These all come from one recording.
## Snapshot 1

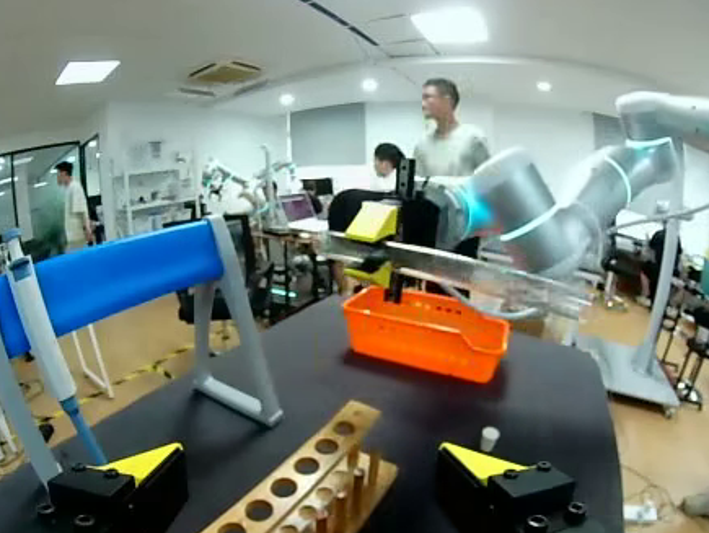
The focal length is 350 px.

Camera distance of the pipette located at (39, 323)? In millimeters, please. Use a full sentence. Seen from the camera, the pipette located at (39, 323) lies at a depth of 177 millimeters.
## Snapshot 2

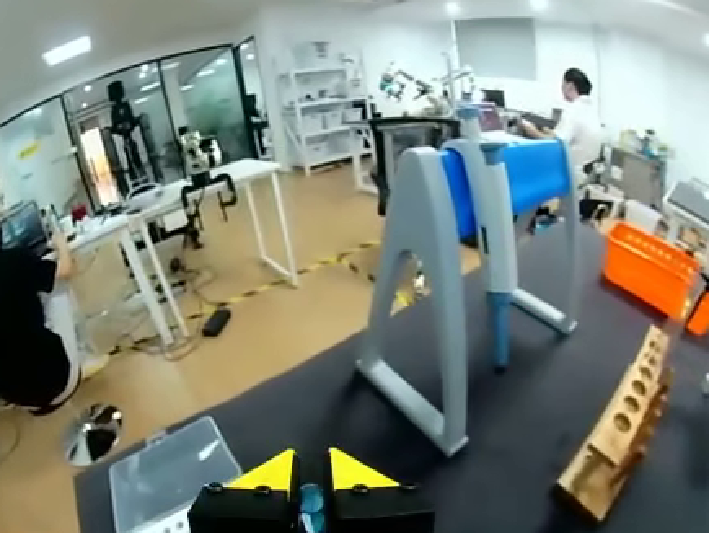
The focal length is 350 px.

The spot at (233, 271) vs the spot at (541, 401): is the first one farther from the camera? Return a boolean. True
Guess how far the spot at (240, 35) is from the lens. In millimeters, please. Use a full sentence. From the look of it, the spot at (240, 35) is 4425 millimeters from the camera.
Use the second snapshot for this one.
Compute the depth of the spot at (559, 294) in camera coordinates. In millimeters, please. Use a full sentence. Relative to the camera, the spot at (559, 294) sits at a depth of 538 millimeters.
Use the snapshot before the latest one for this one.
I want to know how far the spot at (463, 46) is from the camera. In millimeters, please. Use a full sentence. The distance from the camera to the spot at (463, 46) is 3034 millimeters.
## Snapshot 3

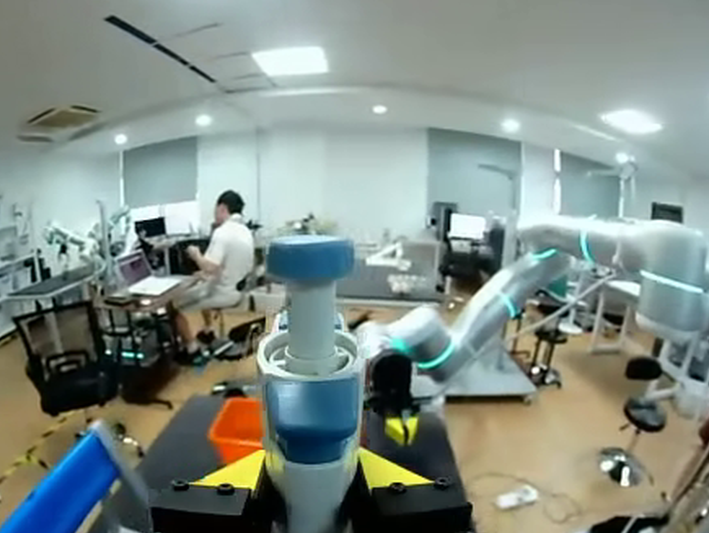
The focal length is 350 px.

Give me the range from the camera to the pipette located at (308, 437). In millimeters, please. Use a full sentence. The range from the camera to the pipette located at (308, 437) is 70 millimeters.
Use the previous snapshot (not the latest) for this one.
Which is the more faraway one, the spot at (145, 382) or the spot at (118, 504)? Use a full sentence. Of the pair the spot at (145, 382) and the spot at (118, 504), the one farther out is the spot at (145, 382).
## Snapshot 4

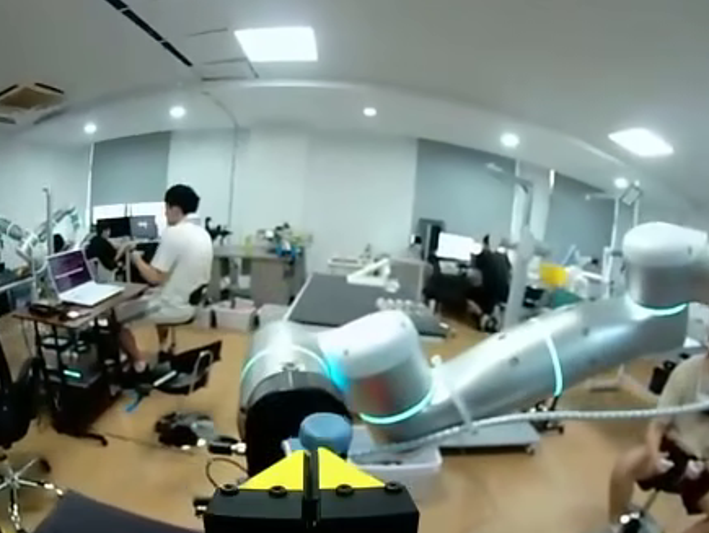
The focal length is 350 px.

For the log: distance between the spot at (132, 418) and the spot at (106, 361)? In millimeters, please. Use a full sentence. The distance separating the spot at (132, 418) and the spot at (106, 361) is roughly 641 millimeters.
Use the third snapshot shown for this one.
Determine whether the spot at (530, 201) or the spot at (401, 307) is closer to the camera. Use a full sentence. Comparing the spot at (530, 201) with the spot at (401, 307), the nearer to the camera is the spot at (401, 307).
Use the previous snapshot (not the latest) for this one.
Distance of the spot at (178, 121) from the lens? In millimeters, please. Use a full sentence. In camera coordinates, the spot at (178, 121) has a depth of 4040 millimeters.
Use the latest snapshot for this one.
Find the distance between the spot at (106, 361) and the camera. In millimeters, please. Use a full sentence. Relative to the camera, the spot at (106, 361) sits at a depth of 1953 millimeters.
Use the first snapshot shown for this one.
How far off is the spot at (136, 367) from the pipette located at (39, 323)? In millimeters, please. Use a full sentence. A string stretched from the pipette located at (39, 323) to the spot at (136, 367) would measure 2169 millimeters.
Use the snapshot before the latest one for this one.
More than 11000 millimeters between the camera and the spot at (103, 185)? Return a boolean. False
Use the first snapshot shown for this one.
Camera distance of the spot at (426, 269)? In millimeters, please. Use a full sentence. Measured from the camera, the spot at (426, 269) is 235 millimeters away.
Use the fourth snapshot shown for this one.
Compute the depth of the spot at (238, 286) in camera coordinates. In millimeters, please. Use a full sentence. From where the picture was taken, the spot at (238, 286) is about 3558 millimeters away.
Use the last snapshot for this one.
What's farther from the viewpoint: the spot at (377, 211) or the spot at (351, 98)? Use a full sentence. For the spot at (377, 211) versus the spot at (351, 98), the deeper object is the spot at (377, 211).
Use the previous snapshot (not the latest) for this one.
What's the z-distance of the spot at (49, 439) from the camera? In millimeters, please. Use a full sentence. The z-distance from the camera to the spot at (49, 439) is 1325 millimeters.
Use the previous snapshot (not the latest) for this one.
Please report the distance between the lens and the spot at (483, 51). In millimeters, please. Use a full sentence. The spot at (483, 51) has a depth from the camera of 2390 millimeters.
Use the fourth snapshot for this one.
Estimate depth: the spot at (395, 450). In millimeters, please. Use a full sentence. The distance between the camera and the spot at (395, 450) comes out to 348 millimeters.
